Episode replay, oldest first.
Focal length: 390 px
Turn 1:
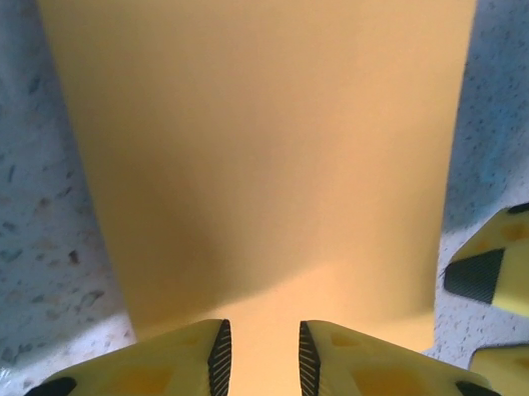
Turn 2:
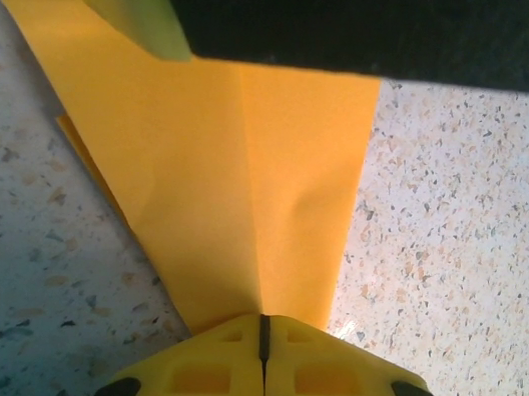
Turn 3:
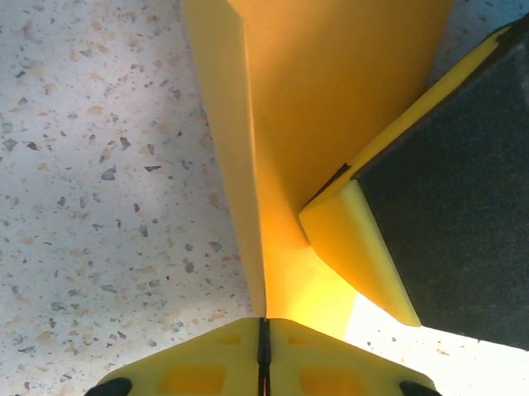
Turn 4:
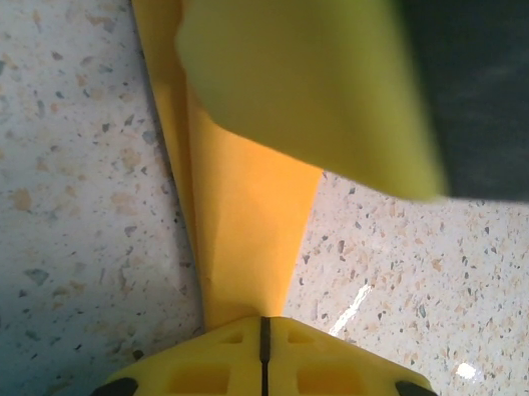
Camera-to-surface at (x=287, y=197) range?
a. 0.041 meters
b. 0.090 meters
b
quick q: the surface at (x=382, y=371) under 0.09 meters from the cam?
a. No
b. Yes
b
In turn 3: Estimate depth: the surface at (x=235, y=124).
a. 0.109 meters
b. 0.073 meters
a
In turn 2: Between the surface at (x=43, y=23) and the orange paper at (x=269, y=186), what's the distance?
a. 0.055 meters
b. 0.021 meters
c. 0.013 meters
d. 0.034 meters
a
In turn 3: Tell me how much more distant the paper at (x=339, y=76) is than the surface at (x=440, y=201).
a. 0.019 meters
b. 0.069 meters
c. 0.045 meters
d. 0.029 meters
c
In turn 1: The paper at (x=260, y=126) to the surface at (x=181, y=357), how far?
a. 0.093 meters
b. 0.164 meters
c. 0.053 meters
c
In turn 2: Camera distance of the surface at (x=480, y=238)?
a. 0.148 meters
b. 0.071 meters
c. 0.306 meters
a
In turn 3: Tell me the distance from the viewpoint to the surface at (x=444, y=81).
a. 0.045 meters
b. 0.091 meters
b
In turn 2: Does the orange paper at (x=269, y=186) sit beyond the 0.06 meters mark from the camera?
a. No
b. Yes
b
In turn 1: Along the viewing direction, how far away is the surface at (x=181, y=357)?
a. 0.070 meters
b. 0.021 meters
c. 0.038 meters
a
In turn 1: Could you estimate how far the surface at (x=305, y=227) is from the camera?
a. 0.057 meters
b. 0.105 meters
b
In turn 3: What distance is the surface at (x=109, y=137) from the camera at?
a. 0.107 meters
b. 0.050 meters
a
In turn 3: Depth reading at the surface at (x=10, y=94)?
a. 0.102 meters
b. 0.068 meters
a
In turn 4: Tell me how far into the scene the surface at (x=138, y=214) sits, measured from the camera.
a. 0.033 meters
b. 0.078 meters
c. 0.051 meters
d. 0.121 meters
b
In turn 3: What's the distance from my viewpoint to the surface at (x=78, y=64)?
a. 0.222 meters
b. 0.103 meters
b
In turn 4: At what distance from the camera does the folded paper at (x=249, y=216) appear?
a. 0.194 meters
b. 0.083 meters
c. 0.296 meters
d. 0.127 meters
b
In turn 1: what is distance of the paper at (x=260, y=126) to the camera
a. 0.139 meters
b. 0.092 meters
b
